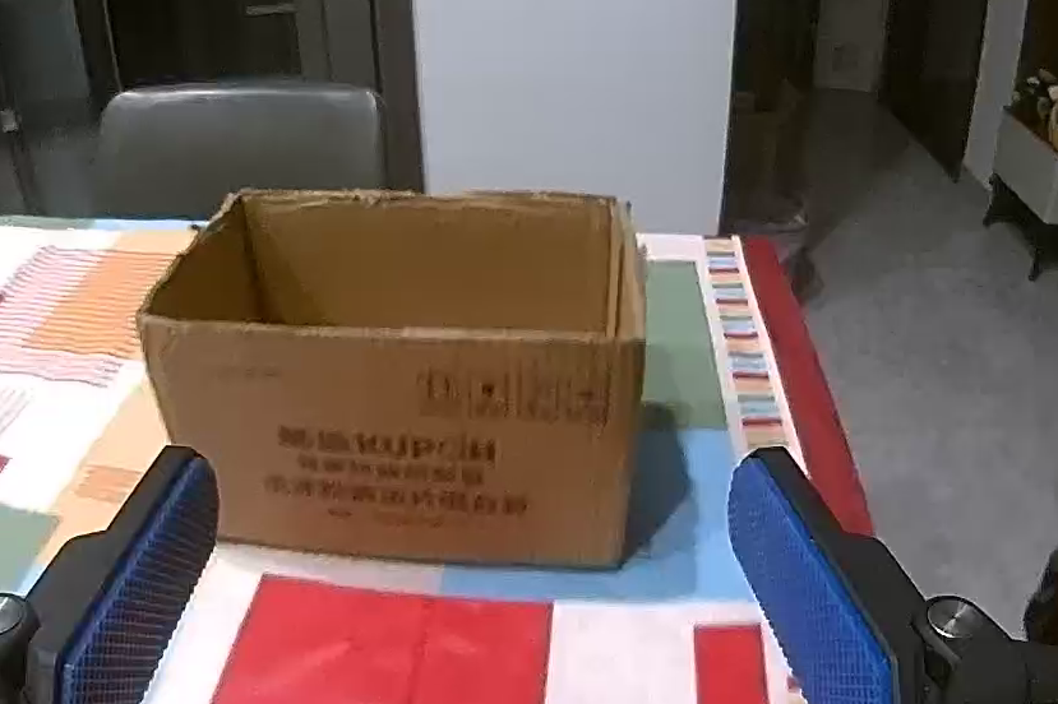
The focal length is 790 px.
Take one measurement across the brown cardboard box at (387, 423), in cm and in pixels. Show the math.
Physical span ≈ 20.2 cm
Edge pixels: (383, 557), (396, 193)
Span in the image = √((396 − 383)² + (557 − 193)²) = 364 px
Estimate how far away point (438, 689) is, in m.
0.325
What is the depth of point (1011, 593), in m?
1.012
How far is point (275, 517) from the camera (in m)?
0.384
